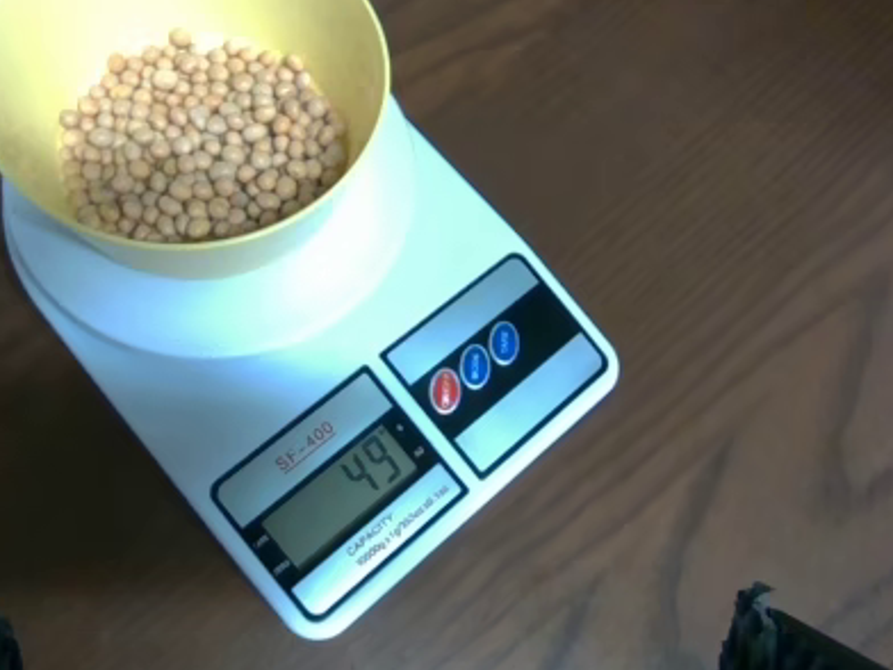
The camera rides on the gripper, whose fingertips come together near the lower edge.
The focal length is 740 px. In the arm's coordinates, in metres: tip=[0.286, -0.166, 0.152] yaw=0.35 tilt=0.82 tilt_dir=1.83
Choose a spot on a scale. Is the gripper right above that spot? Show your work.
Scale: at (340, 386)
Going straight down, the gripper lands at: (324, 660)
Offset right in the picture ~ 0.002 m
Offset up in the picture ~ 0.087 m
Picture right, in the arm's axes = (cos(yaw), sin(yaw)) = (cos(0.35), sin(0.35)) = (0.939, 0.343)
Picture up, in the arm's axes = (-sin(yaw), cos(yaw)) = (-0.343, 0.939)
Move = offset right * picture right + offset up * picture up = 0.002 * (0.939, 0.343) + 0.087 * (-0.343, 0.939) = (-0.028, 0.082) m
New position = tip + move = (0.286, -0.166) + (-0.028, 0.082) = (0.258, -0.084) m
Length of the move = sqrt((-0.028)**2 + 0.082**2) = 0.087 m
Lined up (within 0.02 m)? 0.087 >= 0.02, so no
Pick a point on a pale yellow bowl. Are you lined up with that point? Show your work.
Pale yellow bowl: at (58, 21)
Going straight down, the gripper lands at: (324, 660)
Offset right in the picture ~ -0.092 m
Offset up in the picture ~ 0.185 m
Picture right, in the arm's axes = (cos(yaw), sin(yaw)) = (cos(0.35), sin(0.35)) = (0.939, 0.343)
Picture up, in the arm's axes = (-sin(yaw), cos(yaw)) = (-0.343, 0.939)
Move = offset right * picture right + offset up * picture up = -0.092 * (0.939, 0.343) + 0.185 * (-0.343, 0.939) = (-0.150, 0.142) m
New position = tip + move = (0.286, -0.166) + (-0.150, 0.142) = (0.136, -0.024) m
Length of the move = sqrt((-0.150)**2 + 0.142**2) = 0.207 m
Lined up (within 0.02 m)? 0.207 >= 0.02, so no
